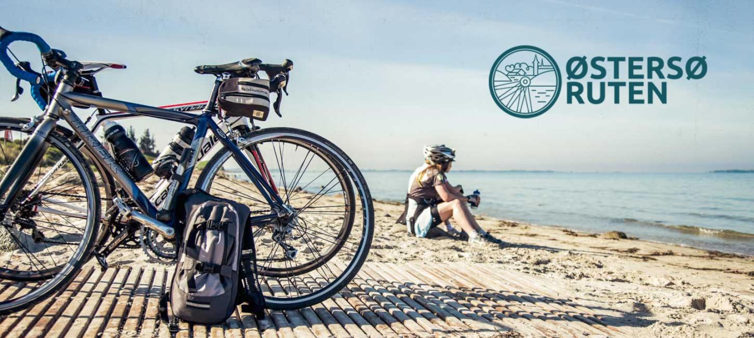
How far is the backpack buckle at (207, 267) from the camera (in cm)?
235.4
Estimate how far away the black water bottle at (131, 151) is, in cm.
263.5
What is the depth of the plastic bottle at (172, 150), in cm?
270.1
